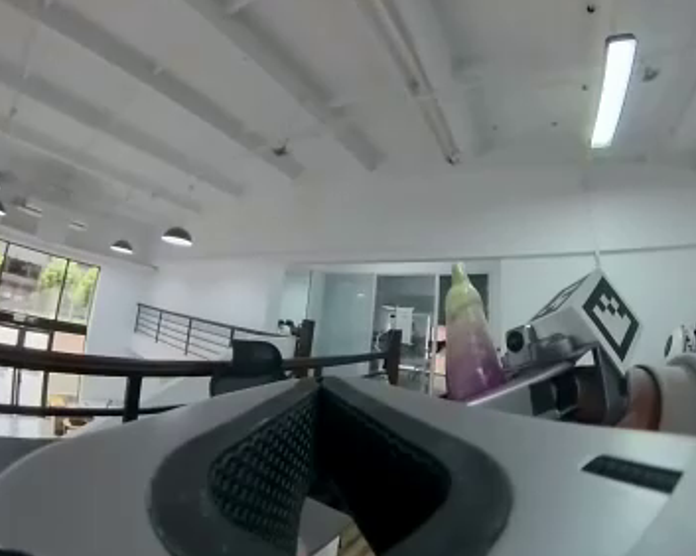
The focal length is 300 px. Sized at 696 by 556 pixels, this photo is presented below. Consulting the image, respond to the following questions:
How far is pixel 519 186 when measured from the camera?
3127 mm

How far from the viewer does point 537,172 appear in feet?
9.938

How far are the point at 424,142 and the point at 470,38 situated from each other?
165.0cm

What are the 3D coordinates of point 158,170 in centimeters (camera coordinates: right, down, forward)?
(-348.3, -190.1, 454.9)

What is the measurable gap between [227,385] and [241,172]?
440.0cm

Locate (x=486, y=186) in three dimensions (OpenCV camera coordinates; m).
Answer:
(1.694, -1.065, 3.331)

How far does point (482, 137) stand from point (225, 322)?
5217 mm

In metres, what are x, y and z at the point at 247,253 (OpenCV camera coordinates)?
(-1.862, -0.431, 5.276)

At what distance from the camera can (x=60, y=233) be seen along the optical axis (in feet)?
16.078

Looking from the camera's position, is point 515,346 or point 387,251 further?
point 387,251

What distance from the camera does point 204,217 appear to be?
20.700 ft

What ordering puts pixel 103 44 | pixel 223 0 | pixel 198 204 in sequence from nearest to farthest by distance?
pixel 223 0 → pixel 103 44 → pixel 198 204

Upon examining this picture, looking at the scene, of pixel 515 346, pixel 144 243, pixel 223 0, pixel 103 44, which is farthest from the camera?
pixel 144 243

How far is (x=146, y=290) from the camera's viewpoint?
7032 mm

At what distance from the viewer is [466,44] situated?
1932 millimetres

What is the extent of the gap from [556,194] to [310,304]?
186.31 inches

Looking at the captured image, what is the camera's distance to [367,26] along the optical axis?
66.89 inches

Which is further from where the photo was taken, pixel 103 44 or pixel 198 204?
pixel 198 204

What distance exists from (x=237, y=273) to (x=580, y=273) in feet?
17.590

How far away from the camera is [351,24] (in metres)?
1.931

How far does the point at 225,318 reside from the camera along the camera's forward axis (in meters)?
5.454

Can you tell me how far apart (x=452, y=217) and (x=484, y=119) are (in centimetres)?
121.0

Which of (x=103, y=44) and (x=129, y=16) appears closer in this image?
(x=129, y=16)
